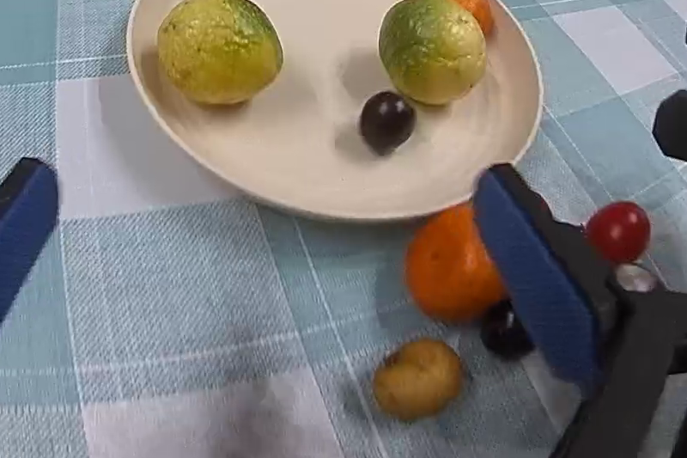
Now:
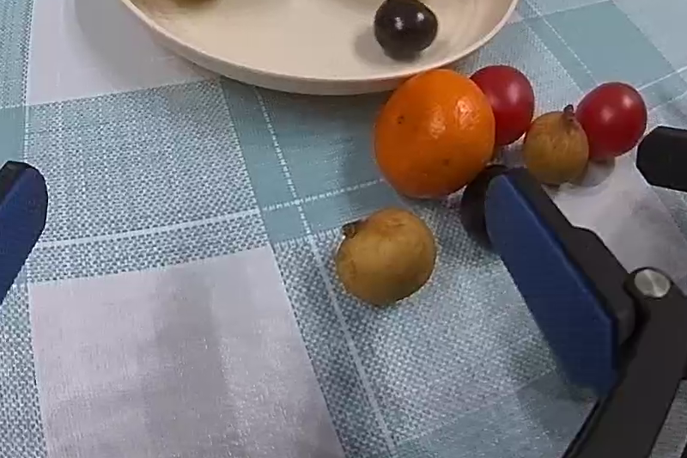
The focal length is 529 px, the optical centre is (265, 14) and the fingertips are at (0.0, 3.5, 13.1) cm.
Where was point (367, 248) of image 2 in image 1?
[403, 380]
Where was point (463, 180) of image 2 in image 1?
[488, 308]
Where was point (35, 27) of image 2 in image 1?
[60, 130]
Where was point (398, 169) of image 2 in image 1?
[431, 302]
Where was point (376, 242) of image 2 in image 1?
[412, 374]
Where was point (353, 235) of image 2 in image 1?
[390, 367]
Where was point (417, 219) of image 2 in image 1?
[447, 347]
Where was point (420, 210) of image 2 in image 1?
[448, 334]
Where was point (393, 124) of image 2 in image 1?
[427, 259]
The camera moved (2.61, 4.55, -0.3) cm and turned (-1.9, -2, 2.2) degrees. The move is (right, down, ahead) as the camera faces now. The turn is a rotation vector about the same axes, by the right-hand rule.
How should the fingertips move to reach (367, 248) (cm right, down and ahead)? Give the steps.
In image 1: (403, 380)
Lens distortion: too large to triangulate
Estimated depth ≈ 15.0 cm
Right of the camera ≈ 3.1 cm
Down from the camera ≈ 7.2 cm
Offset = (right, down, depth) − fingertips = (3.1, 7.2, 15.0) − (0.0, 3.5, 13.1) = (3.1, 3.7, 1.9) cm
If I closed now, would that point be between the fingertips? no
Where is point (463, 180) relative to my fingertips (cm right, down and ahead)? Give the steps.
In image 1: (488, 308)
Lens distortion: too large to triangulate
Estimated depth ≈ 17.4 cm
Right of the camera ≈ 7.1 cm
Down from the camera ≈ 5.9 cm
Offset = (right, down, depth) − fingertips = (7.1, 5.9, 17.4) − (0.0, 3.5, 13.1) = (7.1, 2.4, 4.3) cm
If I closed now, would that point be between the fingertips? no
